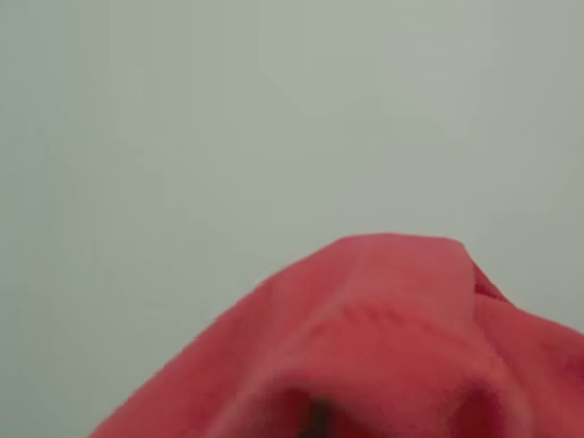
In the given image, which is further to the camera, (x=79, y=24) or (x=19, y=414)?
(x=19, y=414)

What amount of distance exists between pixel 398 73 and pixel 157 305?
1.299 feet

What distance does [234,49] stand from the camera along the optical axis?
61.8 cm

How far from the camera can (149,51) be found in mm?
633

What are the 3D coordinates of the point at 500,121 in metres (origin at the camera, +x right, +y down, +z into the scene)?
(0.231, -0.110, 0.588)

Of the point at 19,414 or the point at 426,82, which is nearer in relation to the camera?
the point at 426,82

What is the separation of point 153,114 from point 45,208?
0.17 meters

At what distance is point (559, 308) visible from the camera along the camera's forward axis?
622mm

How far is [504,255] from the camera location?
0.62 metres

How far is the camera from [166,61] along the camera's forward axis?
2.075ft

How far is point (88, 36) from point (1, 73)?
0.11 metres

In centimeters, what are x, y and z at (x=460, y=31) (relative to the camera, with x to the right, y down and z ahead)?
(17.9, -20.3, 57.5)

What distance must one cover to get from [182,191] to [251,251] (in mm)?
104

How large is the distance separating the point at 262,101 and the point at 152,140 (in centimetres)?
13.3

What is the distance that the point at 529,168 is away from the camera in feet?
1.95

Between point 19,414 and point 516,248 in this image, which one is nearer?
point 516,248

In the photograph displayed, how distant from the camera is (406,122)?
1.985 feet

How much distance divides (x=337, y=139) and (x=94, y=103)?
0.27m

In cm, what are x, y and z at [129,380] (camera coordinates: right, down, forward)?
(-20.2, 20.3, 72.3)

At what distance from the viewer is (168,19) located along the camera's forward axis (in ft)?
2.04

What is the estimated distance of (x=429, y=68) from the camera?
58.9cm
